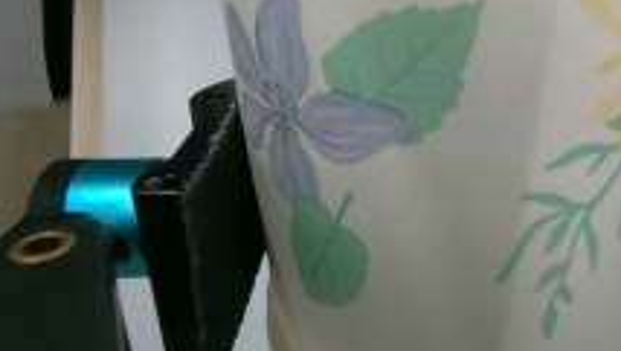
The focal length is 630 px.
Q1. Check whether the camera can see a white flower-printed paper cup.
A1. yep

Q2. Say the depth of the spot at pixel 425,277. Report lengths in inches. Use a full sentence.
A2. In this image, the depth of the spot at pixel 425,277 is roughly 2.9 in.

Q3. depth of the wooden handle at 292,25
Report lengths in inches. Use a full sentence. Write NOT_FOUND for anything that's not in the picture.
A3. NOT_FOUND

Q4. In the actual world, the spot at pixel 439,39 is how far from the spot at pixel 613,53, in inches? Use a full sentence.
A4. The Euclidean distance from the spot at pixel 439,39 to the spot at pixel 613,53 measures 0.8 in.

